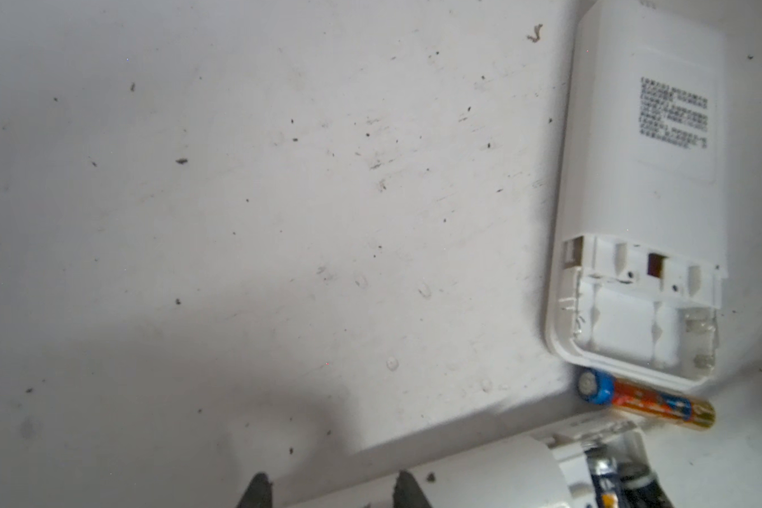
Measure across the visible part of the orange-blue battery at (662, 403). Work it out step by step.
Actual size ≈ 4.6 cm
Edges: (577, 382), (714, 416)
Apparent size = sqrt((714 - 577)^2 + (416 - 382)^2) = 141 px
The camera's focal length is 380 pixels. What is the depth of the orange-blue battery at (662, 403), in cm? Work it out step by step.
Depth = focal length * actual size / apparent size = 380 * 4.6 / 141 = 12.4 cm
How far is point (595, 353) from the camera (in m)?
0.12
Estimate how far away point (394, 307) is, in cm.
11.8
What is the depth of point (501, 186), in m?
0.13
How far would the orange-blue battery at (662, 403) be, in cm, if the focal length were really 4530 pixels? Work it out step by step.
Depth = focal length * actual size / apparent size = 4530 * 4.6 / 141 = 147.8 cm
